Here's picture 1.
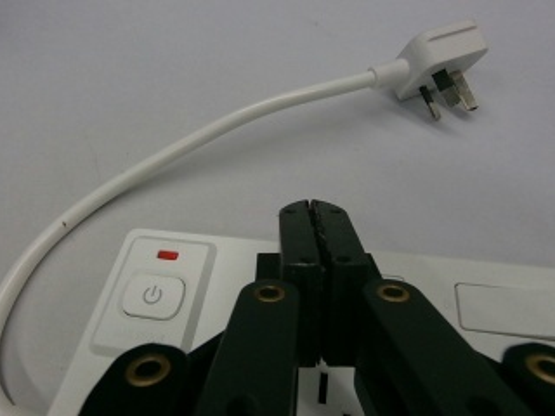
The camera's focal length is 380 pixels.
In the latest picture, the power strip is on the left.
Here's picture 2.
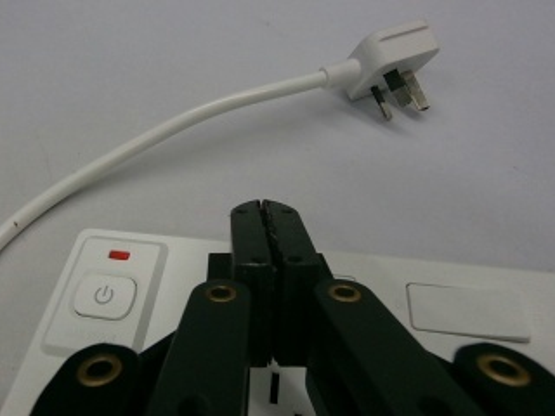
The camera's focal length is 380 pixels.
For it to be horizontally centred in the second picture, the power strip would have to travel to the right.
